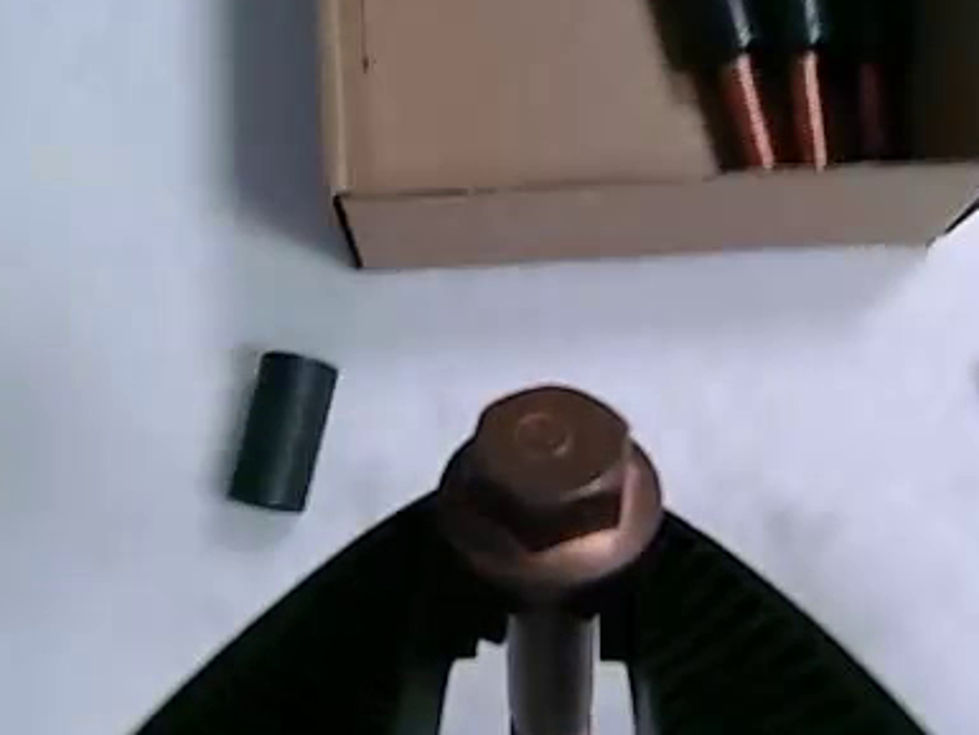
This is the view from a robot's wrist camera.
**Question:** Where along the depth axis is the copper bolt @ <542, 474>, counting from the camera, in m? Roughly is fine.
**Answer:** The camera is 0.11 m from the copper bolt @ <542, 474>.

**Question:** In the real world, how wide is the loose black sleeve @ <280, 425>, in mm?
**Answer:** I'd estimate 19 mm.

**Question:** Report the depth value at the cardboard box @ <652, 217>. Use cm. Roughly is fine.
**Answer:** Roughly 29 cm from the viewpoint.

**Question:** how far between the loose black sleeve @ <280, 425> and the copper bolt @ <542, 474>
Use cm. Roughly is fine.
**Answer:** Roughly 19 cm in a straight line.

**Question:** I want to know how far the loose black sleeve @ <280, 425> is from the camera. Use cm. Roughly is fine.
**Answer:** 29 cm, roughly.

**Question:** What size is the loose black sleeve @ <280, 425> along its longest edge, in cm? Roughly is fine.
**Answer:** About 4 cm, I think.

